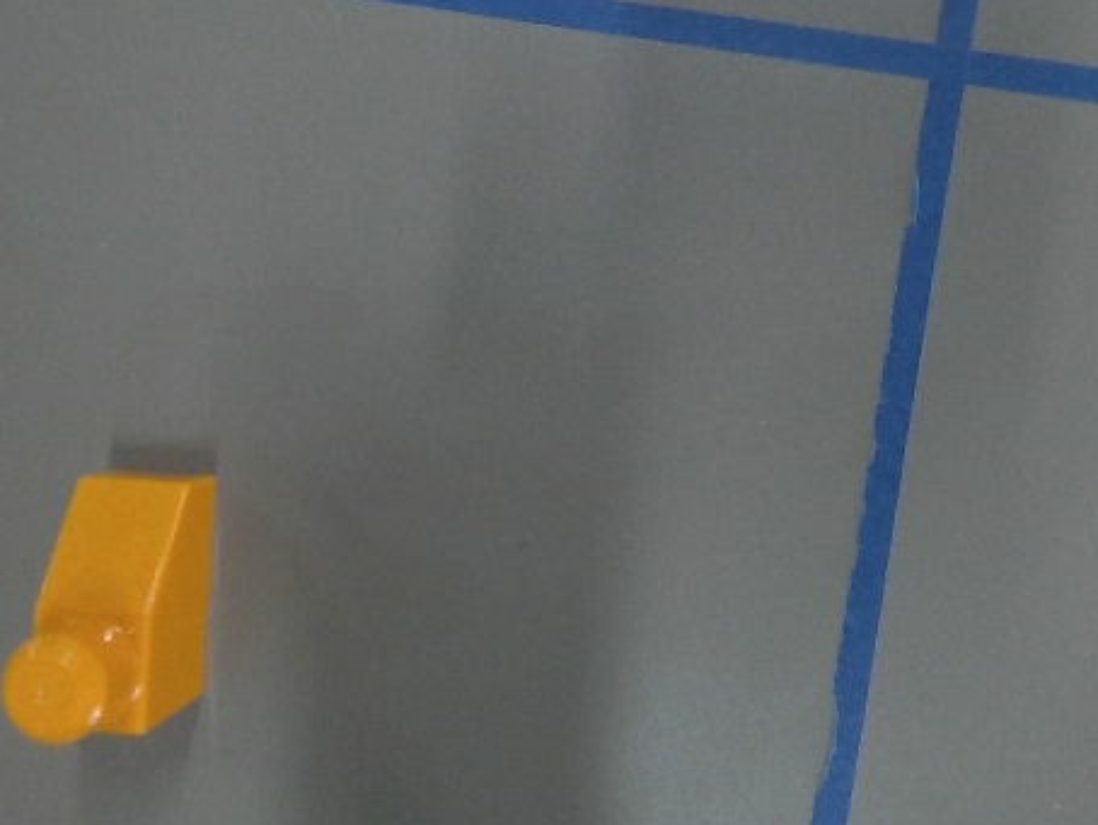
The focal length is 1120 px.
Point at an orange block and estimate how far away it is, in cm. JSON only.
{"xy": [112, 664], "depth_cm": 27.9}
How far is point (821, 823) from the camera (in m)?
0.317
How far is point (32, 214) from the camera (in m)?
0.327
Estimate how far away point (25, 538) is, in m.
0.326
